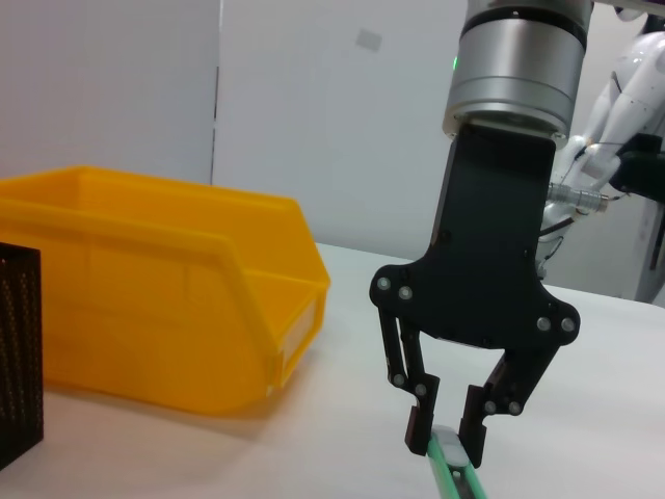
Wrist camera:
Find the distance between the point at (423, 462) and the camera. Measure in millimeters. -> 375 millimeters from the camera.
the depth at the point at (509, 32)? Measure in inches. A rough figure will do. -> Roughly 9 inches.
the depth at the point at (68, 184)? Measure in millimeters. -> I'd say 493 millimeters.
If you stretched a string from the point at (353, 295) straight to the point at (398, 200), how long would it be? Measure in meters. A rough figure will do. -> 0.23 meters
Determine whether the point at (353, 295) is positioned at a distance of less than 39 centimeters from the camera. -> no
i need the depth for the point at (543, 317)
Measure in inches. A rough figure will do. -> I'd estimate 10 inches.
